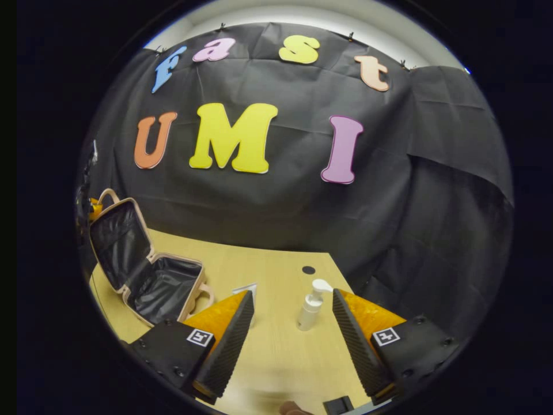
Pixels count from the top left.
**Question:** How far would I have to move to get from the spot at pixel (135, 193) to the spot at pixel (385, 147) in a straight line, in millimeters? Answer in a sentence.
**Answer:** The actual distance between the spot at pixel (135, 193) and the spot at pixel (385, 147) is close to 1212 millimeters.

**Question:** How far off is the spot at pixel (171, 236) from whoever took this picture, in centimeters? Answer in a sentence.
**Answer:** The depth of the spot at pixel (171, 236) is 80.4 centimeters.

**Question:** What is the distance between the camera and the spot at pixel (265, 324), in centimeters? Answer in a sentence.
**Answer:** The depth of the spot at pixel (265, 324) is 41.5 centimeters.

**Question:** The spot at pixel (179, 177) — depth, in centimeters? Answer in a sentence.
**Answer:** The camera sees the spot at pixel (179, 177) at a depth of 73.3 centimeters.

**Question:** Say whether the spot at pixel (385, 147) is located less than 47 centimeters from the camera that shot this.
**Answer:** no

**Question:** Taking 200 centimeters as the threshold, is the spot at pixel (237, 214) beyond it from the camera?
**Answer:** no

